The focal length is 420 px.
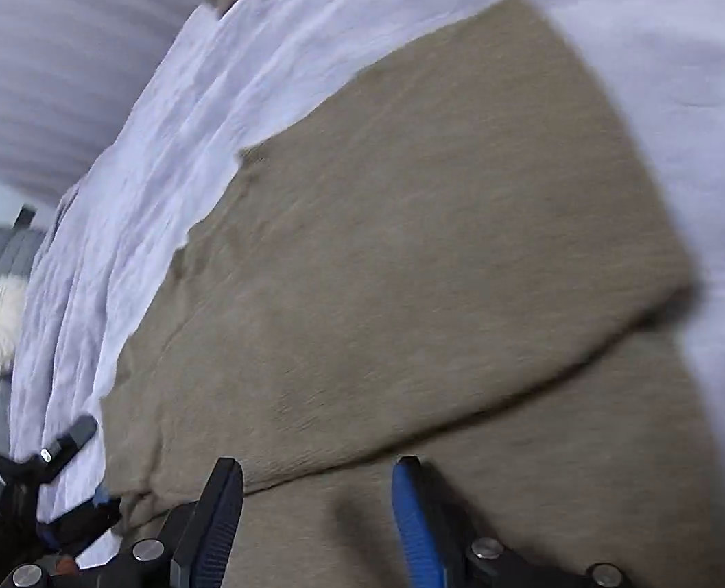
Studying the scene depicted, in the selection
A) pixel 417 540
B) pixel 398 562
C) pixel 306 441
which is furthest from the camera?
pixel 306 441

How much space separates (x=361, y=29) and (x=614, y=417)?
0.243 m

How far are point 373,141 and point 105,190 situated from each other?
109.8cm

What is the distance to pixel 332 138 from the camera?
21.1 centimetres

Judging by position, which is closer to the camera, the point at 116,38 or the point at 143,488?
the point at 143,488

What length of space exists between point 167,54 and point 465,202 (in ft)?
4.393

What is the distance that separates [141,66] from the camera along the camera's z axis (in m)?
1.405

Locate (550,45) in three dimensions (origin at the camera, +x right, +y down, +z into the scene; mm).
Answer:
(71, -94, 125)

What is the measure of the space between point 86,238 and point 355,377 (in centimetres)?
115.6

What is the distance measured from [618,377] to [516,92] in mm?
101

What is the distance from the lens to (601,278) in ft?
0.307

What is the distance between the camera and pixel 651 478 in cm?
6.8

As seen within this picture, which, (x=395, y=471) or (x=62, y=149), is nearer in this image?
(x=395, y=471)

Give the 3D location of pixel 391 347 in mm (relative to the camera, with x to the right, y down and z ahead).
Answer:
(9, 17, 137)

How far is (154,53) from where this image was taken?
137.7 centimetres

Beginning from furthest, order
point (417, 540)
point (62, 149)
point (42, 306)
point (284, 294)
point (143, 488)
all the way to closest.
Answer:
1. point (62, 149)
2. point (42, 306)
3. point (143, 488)
4. point (284, 294)
5. point (417, 540)

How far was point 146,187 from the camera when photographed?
0.452 metres

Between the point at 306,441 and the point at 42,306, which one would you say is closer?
the point at 306,441

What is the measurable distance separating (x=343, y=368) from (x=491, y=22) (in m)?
0.160

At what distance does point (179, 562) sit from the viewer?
64 mm

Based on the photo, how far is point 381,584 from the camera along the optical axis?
0.102 m

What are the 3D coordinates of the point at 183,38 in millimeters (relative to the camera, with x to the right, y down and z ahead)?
(-467, -752, 960)

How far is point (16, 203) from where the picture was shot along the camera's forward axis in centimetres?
165.1
